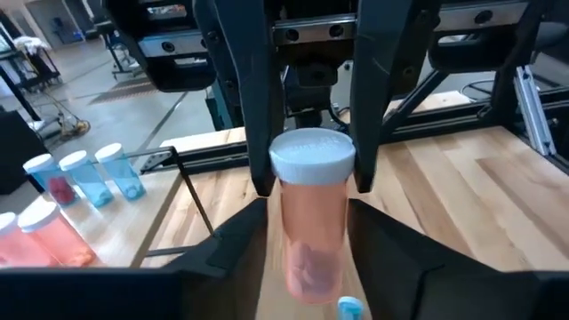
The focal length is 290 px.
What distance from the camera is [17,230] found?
0.229 meters

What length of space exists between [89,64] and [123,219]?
21.164 ft

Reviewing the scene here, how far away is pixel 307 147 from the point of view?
0.106 meters

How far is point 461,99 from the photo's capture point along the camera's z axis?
627mm

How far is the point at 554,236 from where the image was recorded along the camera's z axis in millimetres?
340

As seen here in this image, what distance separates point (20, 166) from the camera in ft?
8.584

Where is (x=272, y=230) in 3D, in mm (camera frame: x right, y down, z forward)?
(-21, 105, 441)

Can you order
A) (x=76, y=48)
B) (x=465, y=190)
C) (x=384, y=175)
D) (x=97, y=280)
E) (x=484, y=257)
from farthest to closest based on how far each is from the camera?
(x=76, y=48), (x=384, y=175), (x=465, y=190), (x=484, y=257), (x=97, y=280)

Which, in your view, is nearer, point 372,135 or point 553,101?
point 372,135

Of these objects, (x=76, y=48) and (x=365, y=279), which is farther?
(x=76, y=48)

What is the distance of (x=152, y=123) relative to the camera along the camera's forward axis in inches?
124.04

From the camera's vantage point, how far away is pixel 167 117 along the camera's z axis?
125.43 inches

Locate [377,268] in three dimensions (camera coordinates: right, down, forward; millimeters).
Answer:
(26, 30, 81)

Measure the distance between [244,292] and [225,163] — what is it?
556 mm

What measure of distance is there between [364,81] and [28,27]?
20.149ft

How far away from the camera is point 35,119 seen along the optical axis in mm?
3467

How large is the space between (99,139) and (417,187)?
135.26 inches

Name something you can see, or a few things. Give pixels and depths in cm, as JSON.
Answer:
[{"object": "pink medicine bottle", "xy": [311, 223], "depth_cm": 10.7}]
